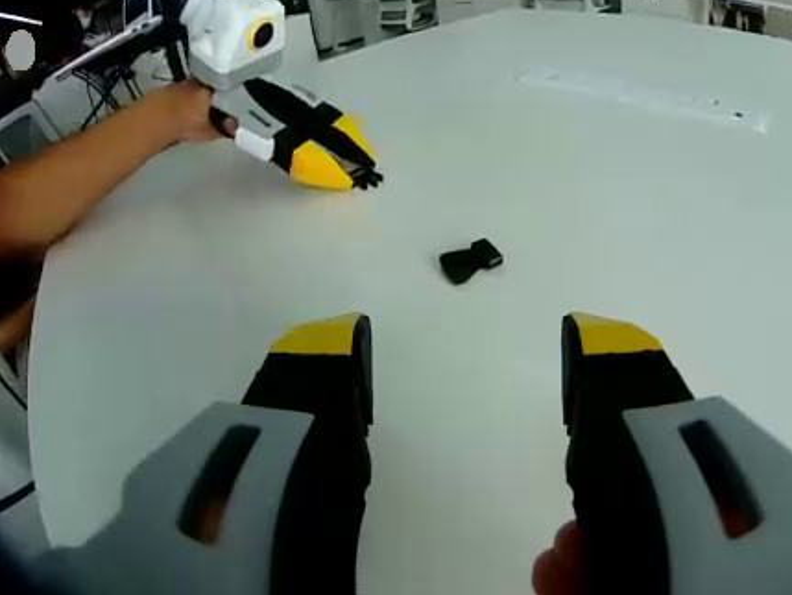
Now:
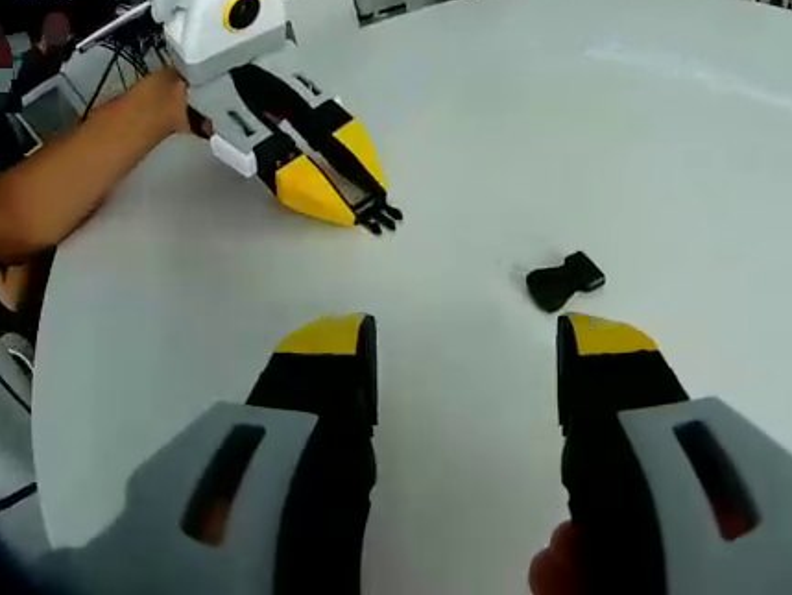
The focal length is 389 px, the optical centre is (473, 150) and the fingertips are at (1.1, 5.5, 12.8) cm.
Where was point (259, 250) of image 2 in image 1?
[249, 248]
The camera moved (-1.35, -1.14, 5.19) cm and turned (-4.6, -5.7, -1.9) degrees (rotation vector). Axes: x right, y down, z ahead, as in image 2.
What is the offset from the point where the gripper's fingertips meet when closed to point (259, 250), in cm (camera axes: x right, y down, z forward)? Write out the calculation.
In image 1: (249, 248)
Lens distortion: too large to triangulate
Estimated depth ~ 20.1 cm
Right of the camera ~ -12.8 cm
Down from the camera ~ 5.9 cm
From the fingertips = (right, down, depth) - fingertips = (-12.8, 5.9, 20.1) - (1.1, 5.5, 12.8) = (-13.9, 0.4, 7.3) cm
Would closing now pinch that exact spot? no
